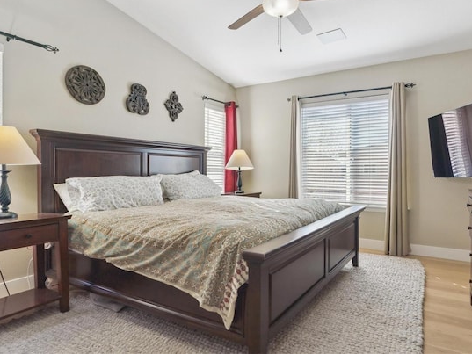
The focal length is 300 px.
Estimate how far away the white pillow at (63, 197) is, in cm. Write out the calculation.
Edges: (59, 183), (70, 211)
Physical size ≈ 28.9 cm
Apparent size = sqrt((70 - 59)^2 + (211 - 183)^2) = 30 px
Depth = focal length * physical size / apparent size = 300 * 28.9 / 30 = 289.0 cm
